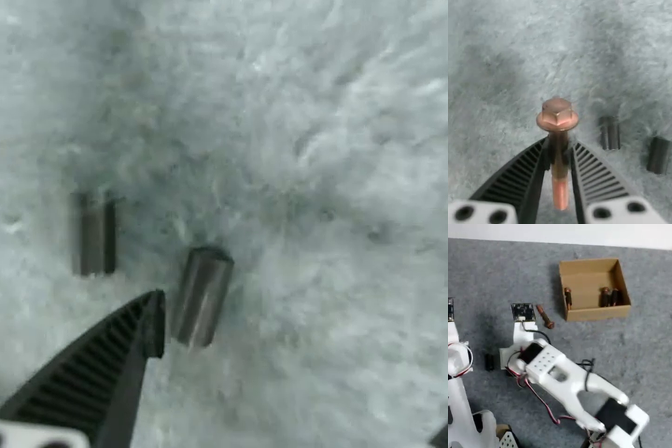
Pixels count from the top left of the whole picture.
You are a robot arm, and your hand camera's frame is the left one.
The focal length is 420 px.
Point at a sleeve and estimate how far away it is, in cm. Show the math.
Position in the image: (201, 295)
Edge pixels: (186, 344), (214, 246)
Apparent size = √((214 − 186)² + (344 − 246)²) = 102 px
Actual size ≈ 4.0 cm
Distance = focal length × actual size ÷ apparent size = 420 × 4.0 ÷ 102 = 16.5 cm
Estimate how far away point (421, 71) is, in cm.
14.7
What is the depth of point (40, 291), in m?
0.20
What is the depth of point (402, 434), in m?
0.15
